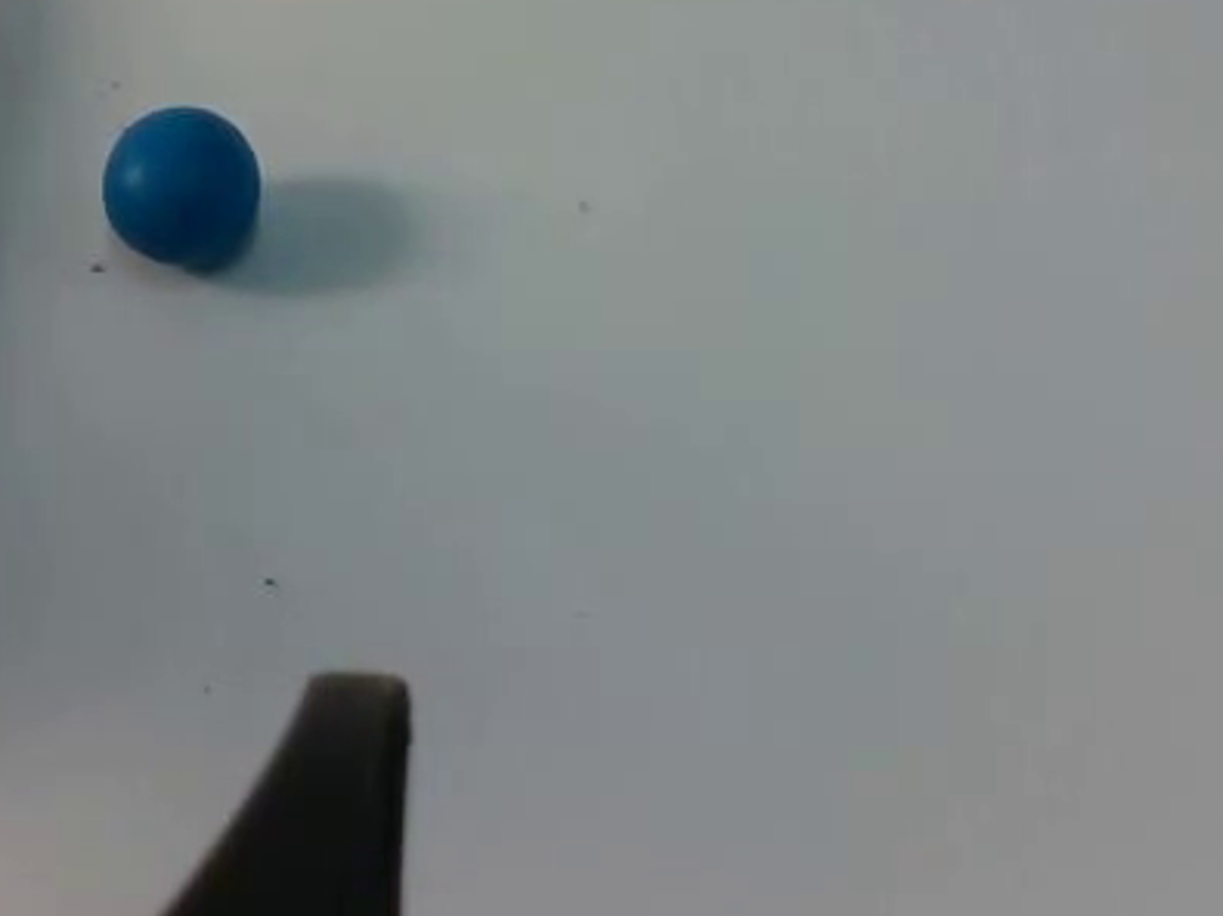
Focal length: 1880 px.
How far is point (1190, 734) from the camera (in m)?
0.376
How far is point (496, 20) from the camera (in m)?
0.542
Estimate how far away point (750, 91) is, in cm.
51.2
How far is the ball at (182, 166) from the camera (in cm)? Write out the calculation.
True size ≈ 4.1 cm
Edge pixels: (182, 106), (182, 267)
Size in the image = 267 - 106 = 161 px
Distance = focal length * true size / size in the image = 1880 * 4.1 / 161 = 47.9 cm
